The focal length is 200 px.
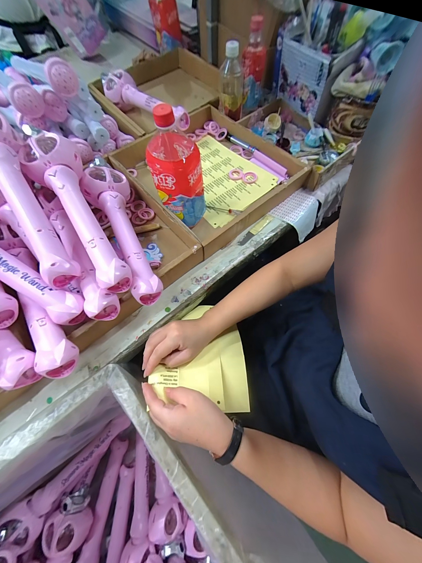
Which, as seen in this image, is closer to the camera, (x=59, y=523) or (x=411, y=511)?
(x=411, y=511)

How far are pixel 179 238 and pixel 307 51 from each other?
0.58m

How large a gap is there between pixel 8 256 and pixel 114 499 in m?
0.70

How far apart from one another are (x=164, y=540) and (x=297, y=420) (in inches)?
18.47

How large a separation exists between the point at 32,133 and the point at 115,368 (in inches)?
17.88

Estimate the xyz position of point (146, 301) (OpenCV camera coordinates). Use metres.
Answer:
(-0.107, 0.034, 0.341)

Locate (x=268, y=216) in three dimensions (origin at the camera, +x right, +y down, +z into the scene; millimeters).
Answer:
(139, -160, 499)

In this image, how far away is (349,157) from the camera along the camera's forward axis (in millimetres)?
531

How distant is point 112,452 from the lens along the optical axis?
58.1cm

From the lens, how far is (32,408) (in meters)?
0.34

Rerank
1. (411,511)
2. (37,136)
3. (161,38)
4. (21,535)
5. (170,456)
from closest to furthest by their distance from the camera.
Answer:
(411,511), (170,456), (37,136), (21,535), (161,38)

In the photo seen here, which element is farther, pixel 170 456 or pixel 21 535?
pixel 21 535

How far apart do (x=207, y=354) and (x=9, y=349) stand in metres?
0.30

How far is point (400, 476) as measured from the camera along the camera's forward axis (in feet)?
0.52

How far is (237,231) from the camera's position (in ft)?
1.49

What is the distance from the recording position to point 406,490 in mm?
152

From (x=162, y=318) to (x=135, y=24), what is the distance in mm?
1211

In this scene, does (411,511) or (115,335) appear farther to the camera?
(115,335)

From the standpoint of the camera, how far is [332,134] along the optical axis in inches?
23.47

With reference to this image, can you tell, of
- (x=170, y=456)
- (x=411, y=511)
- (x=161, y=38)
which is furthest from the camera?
(x=161, y=38)

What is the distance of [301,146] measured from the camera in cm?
61.8

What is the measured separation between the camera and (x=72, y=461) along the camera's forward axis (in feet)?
1.65

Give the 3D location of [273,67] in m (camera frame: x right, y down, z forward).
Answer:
(0.186, -0.636, 0.607)
